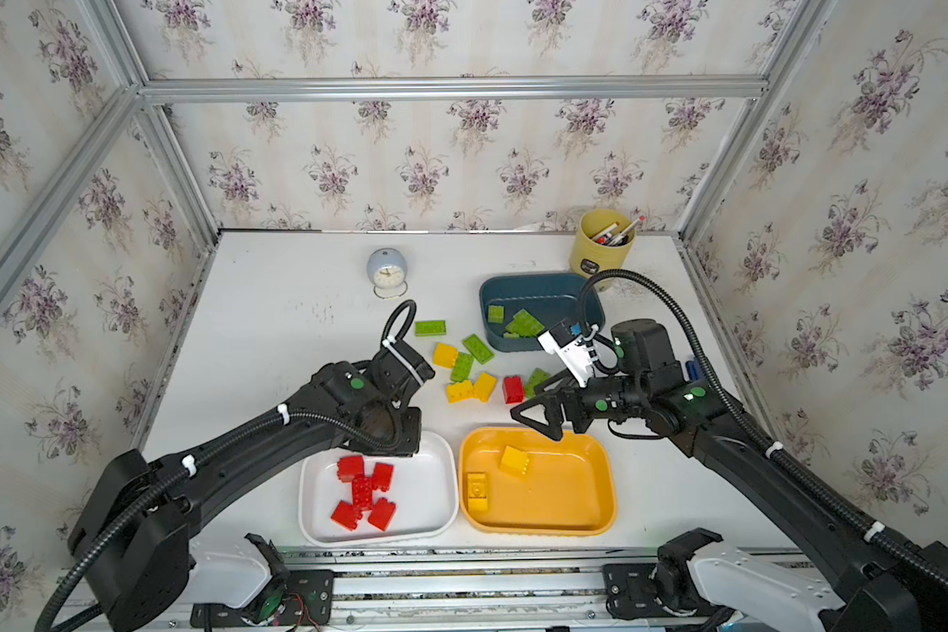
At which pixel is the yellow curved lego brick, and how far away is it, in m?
(477, 478), 0.845 m
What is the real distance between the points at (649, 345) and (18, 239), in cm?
83.1
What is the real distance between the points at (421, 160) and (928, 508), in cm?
104.1
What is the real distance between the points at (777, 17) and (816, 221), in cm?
37.6
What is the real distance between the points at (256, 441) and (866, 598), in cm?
52.2
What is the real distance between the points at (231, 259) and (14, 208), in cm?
49.2
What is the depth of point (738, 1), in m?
0.895
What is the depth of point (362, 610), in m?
0.736
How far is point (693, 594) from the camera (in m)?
0.647
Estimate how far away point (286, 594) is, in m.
0.735
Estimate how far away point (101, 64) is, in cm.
87.9
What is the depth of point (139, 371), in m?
0.974
